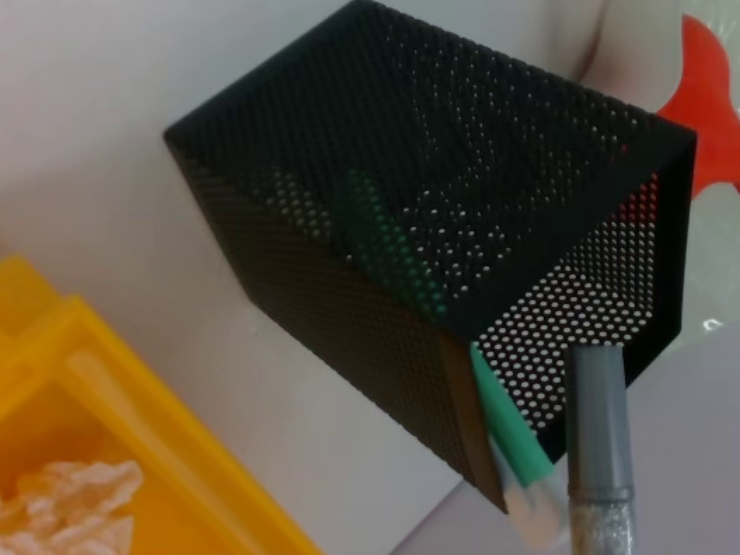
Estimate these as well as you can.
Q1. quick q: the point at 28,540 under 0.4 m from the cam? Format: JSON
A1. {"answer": true}

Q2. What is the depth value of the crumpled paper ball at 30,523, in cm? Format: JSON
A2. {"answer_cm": 21.5}

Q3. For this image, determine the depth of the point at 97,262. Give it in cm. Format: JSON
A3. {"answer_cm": 22.7}

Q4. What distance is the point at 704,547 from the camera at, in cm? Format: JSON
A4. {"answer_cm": 38.4}

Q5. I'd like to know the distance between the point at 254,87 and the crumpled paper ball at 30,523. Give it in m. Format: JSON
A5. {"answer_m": 0.124}

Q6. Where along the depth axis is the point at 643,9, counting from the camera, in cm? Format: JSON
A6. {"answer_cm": 29.7}

